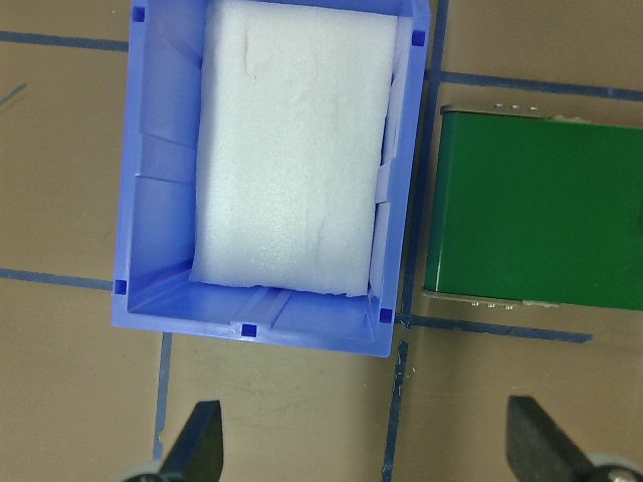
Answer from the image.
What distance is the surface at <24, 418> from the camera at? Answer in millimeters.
489 millimetres

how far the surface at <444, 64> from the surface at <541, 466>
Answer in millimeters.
396 millimetres

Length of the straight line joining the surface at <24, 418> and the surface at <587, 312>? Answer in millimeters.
586 millimetres

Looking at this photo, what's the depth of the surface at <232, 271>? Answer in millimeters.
430 millimetres

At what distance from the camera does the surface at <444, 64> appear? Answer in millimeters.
441 millimetres

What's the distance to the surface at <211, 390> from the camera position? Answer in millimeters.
477 millimetres

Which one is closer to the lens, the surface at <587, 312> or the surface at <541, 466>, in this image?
the surface at <541, 466>

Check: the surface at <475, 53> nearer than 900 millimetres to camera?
yes

